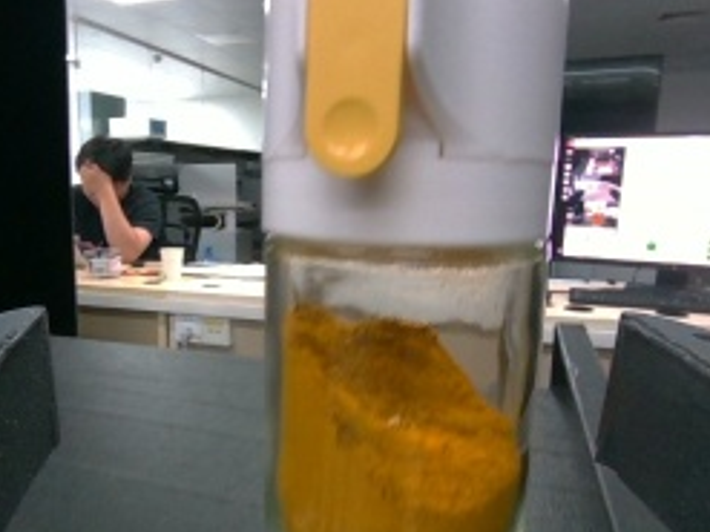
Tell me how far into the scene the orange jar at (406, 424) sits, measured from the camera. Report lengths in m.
Its depth is about 0.12 m.
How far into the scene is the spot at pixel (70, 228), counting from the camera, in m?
I'd say 1.26 m.
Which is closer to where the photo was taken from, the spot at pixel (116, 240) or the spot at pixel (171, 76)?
The closer one is the spot at pixel (116, 240).
